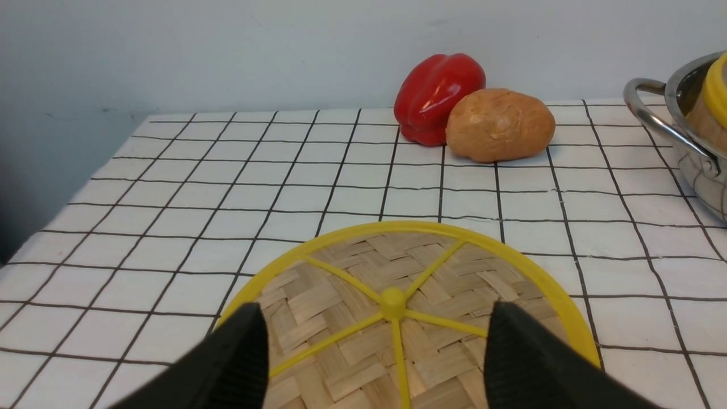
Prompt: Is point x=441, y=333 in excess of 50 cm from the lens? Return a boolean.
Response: False

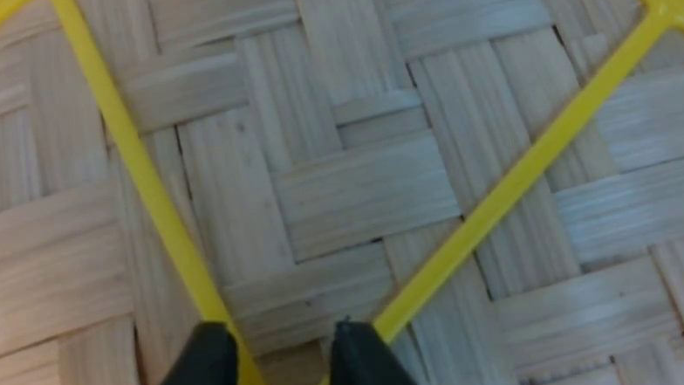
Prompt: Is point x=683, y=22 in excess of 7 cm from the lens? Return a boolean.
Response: True

